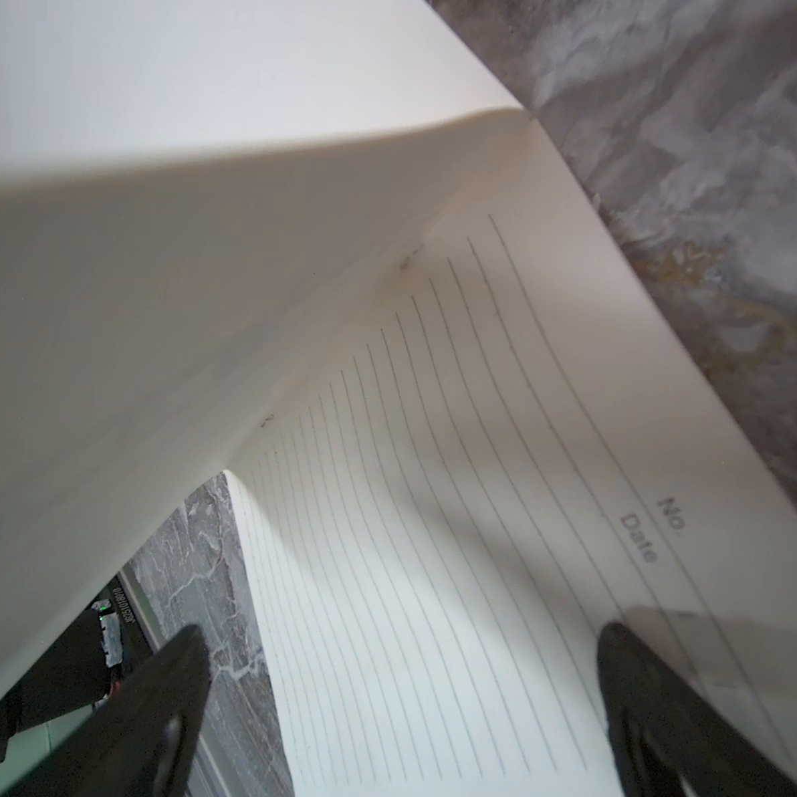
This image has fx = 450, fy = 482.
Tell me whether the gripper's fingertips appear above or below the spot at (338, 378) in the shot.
The gripper's fingertips appear below the spot at (338, 378) in the shot.
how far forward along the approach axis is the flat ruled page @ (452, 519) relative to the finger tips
0.038 meters in the pointing direction.
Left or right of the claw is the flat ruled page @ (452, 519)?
I'd say right.
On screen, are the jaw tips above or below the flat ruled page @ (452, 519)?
In the camera image, the jaw tips are below the flat ruled page @ (452, 519).
